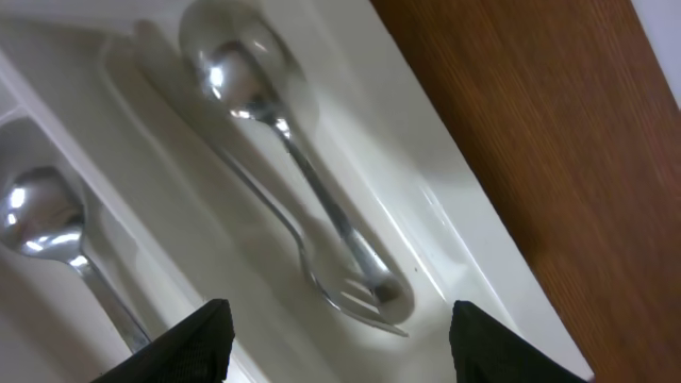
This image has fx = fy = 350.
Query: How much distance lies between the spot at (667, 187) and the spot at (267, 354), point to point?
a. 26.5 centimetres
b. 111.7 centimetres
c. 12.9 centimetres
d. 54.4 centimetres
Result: a
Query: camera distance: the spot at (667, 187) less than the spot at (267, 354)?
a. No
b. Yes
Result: a
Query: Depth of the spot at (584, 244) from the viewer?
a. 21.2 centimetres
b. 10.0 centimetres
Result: a
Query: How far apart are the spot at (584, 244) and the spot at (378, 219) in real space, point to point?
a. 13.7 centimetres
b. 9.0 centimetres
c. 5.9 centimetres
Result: a
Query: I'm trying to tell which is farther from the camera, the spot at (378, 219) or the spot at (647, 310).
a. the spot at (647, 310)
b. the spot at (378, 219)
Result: a
